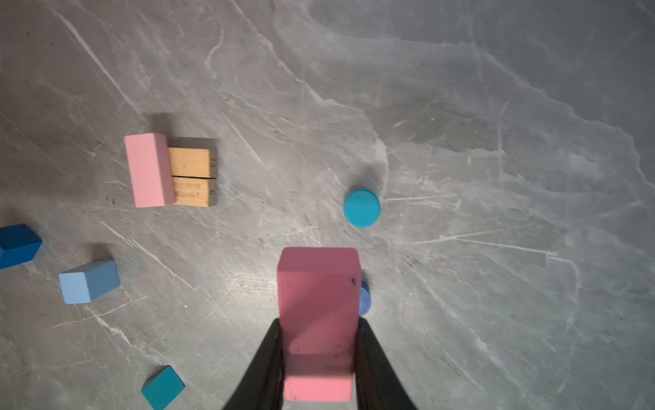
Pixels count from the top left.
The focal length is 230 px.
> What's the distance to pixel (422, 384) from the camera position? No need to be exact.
~9 in
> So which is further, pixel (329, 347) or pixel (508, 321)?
pixel (508, 321)
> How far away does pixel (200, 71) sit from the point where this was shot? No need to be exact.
~9 in
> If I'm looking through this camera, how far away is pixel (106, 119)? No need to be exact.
~9 in
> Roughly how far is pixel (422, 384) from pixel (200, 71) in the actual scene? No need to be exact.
~14 in
